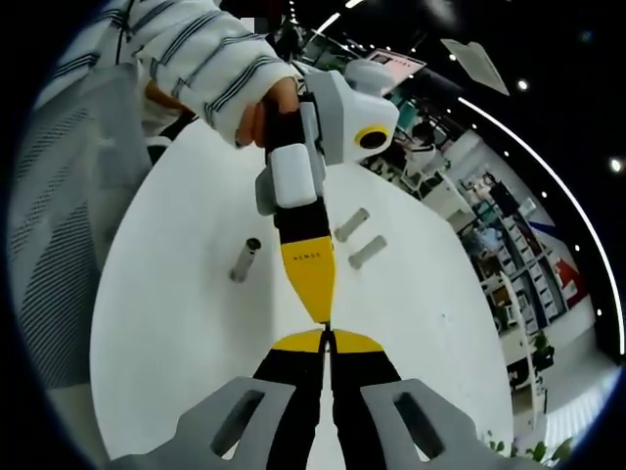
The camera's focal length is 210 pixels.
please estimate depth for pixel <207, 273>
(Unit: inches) 7.4 inches
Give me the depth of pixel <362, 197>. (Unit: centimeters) 48.7 centimeters
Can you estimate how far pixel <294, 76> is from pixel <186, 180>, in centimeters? 20.0 centimeters
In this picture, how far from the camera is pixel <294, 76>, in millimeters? 127 millimeters
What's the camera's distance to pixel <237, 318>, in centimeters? 18.0 centimeters
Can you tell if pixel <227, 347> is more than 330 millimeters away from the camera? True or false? False
